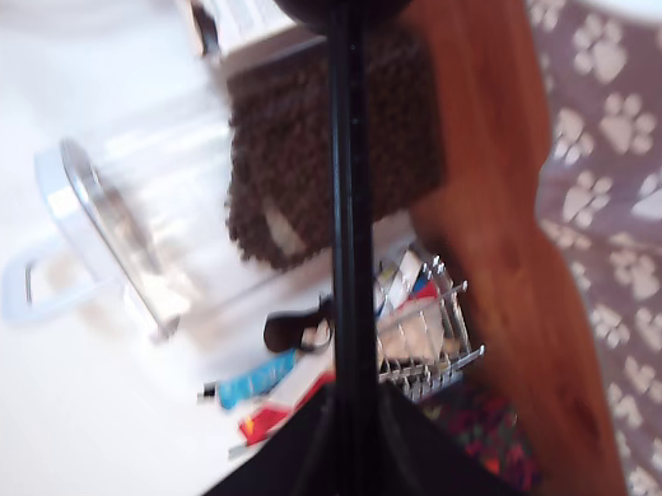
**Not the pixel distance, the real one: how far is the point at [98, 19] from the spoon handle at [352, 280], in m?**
The distance is about 0.446 m.

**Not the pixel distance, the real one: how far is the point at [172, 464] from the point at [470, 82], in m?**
The distance is about 0.471 m.

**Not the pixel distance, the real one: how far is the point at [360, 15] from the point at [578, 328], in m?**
The distance is about 0.344 m.

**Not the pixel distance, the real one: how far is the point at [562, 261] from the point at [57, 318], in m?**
The distance is about 0.428 m.

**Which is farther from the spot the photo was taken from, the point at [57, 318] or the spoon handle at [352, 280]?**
That would be the point at [57, 318].

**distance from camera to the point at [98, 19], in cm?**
Around 47.7 cm.

